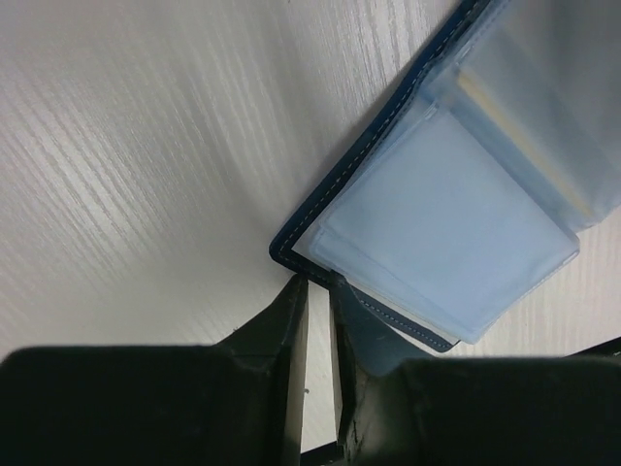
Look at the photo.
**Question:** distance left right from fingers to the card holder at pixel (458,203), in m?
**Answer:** 0.051 m right.

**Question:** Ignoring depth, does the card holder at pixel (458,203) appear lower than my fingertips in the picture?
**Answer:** No.

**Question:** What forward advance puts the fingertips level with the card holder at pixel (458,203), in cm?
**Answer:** Roughly 1.6 cm ahead of the tips.

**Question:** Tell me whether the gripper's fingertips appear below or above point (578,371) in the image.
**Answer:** In the image, the gripper's fingertips are above point (578,371).

